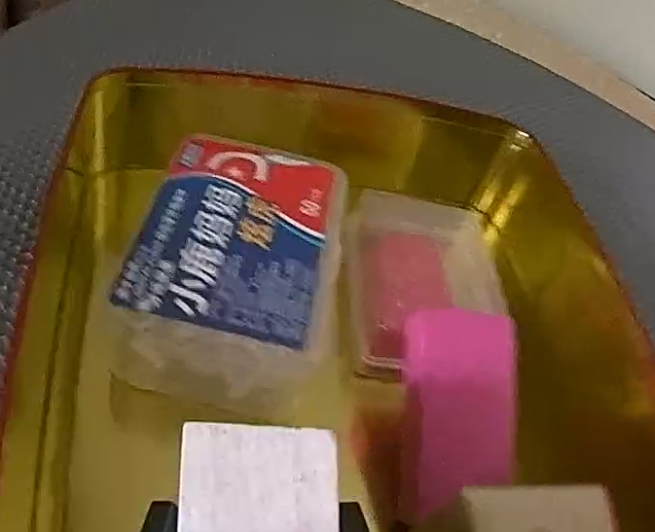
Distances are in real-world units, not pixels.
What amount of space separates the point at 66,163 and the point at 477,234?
0.481 ft

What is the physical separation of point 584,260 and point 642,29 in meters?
0.37

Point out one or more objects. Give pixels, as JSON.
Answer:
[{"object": "toffee tin", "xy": [69, 310]}]

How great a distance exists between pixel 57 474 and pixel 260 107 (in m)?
0.14

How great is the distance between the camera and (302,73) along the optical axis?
0.32 m

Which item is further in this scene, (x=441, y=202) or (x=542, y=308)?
(x=441, y=202)

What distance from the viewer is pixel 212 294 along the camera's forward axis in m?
0.15

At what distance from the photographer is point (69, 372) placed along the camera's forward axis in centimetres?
16.4

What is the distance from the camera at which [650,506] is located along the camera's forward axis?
0.485 ft

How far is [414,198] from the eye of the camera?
0.23 metres

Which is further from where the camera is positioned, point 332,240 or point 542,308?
point 542,308

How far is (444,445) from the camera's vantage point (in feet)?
0.50

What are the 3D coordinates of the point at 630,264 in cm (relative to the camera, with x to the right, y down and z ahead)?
(15.5, -0.6, 28.0)

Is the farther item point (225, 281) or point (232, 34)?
point (232, 34)

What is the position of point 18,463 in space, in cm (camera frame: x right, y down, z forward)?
(-6.7, 4.2, 11.4)

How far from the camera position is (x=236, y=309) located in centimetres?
15.2

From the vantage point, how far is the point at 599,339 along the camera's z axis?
0.606ft

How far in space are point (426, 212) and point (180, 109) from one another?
98 mm
